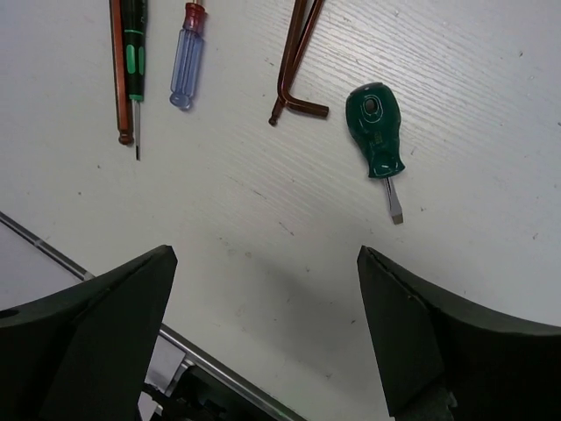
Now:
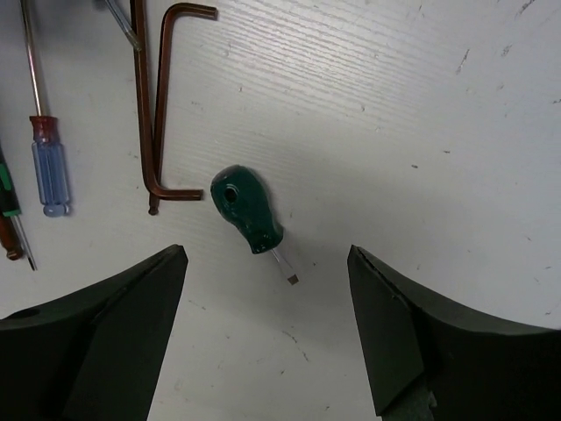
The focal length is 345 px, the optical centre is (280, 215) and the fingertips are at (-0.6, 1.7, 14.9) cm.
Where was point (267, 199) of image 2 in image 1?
[399, 126]
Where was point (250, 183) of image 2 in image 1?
[388, 103]
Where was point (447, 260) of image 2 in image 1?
out of view
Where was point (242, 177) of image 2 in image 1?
[383, 95]
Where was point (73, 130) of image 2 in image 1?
[218, 28]
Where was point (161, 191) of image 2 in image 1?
[291, 98]
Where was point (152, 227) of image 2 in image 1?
[266, 138]
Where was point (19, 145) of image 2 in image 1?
[161, 36]
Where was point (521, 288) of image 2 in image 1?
out of view
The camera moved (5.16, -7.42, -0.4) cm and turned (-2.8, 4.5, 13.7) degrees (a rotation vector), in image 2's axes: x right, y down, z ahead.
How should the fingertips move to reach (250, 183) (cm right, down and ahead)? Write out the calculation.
Match in image 1: (388, 103)
Lens distortion: small
Corrected for the turn = (388, 103) rotated by (2.8, -4.5, -13.7) degrees = (330, 67)
Disparity in y = 67 - 183 = -116 px
Pixels from centre = 67 - 215 = -148 px
Depth = (focal length · move down - pixels from centre · move ahead) / disparity = (345 · (-7.42) - (-148) · (-0.4)) / (-116) = (-2559.9 - 59.2) / (-116) = -2619.1 / (-116) = 22.6 cm
Right of the camera = (x - centre x) · depth / focal length = (250 - 280) · 22.6 / 345 = -2.0 cm
Down from the camera = (y - centre y) · depth / focal length = (183 - 215) · 22.6 / 345 = -2.1 cm
Offset = (right, down, depth) - fingertips = (-2.0, -2.1, 22.6) - (-0.6, 1.7, 14.9) = (-1.4, -3.8, 7.7) cm
If I closed now, would that point be between the fingertips? no
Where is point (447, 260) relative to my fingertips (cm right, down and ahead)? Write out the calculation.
Match in image 1: out of view, so can't triangulate
Estimated depth ≈ 24.4 cm
Right of the camera = (x - centre x) · depth / focal length = (447 - 280) · 24.4 / 345 = 11.8 cm
Down from the camera = (y - centre y) · depth / focal length = (260 - 215) · 24.4 / 345 = 3.2 cm
Offset = (right, down, depth) - fingertips = (11.8, 3.2, 24.4) - (-0.6, 1.7, 14.9) = (12.4, 1.5, 9.5) cm
If I closed now, would that point be between the fingertips? no
